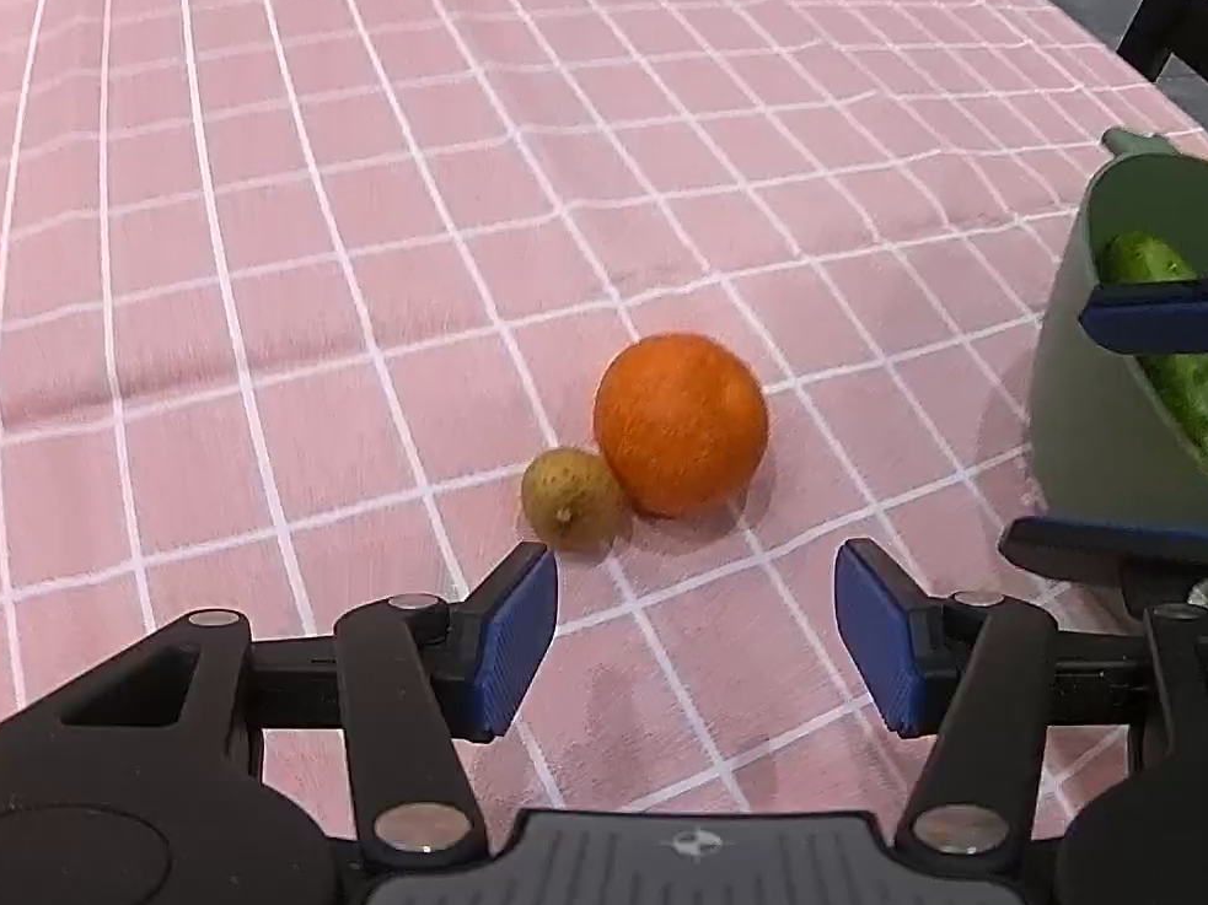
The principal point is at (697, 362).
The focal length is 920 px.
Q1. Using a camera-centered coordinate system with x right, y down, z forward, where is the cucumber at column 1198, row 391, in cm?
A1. (15.5, 1.5, 25.2)

